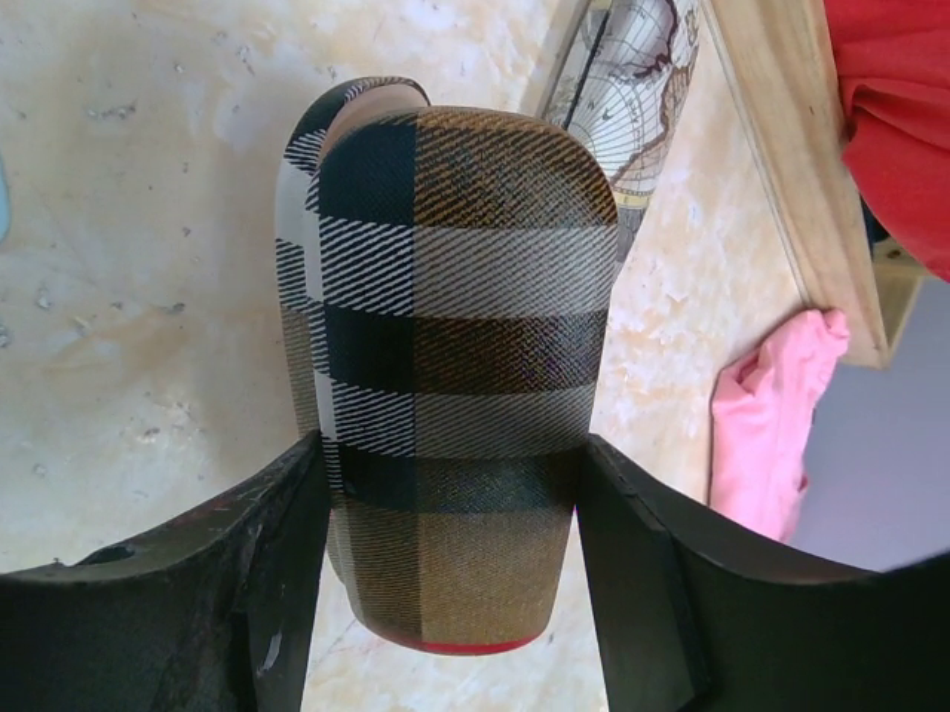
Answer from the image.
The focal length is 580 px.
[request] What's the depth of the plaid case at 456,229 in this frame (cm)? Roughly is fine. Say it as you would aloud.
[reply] ten centimetres
